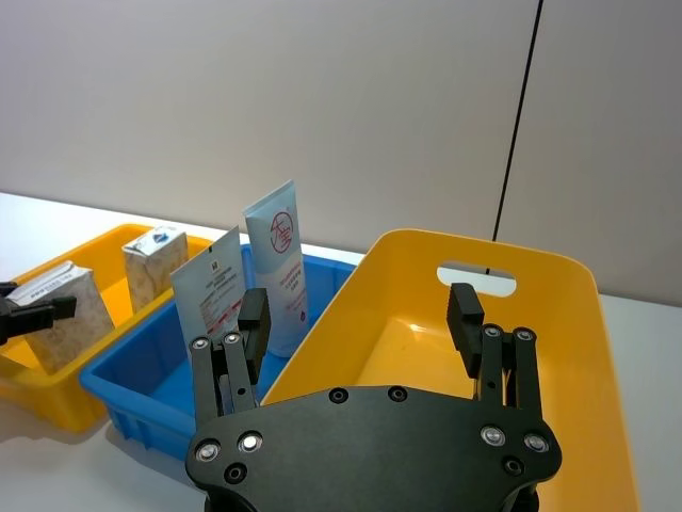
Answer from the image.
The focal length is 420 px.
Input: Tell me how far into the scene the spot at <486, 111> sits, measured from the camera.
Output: ~50.8 cm
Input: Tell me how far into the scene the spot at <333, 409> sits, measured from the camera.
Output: ~11.8 cm
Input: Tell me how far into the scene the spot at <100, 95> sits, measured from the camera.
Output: ~66.5 cm
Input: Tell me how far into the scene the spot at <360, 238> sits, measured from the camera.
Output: ~65.2 cm
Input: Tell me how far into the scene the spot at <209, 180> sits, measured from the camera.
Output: ~68.5 cm
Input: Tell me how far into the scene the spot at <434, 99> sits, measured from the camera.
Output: ~52.0 cm
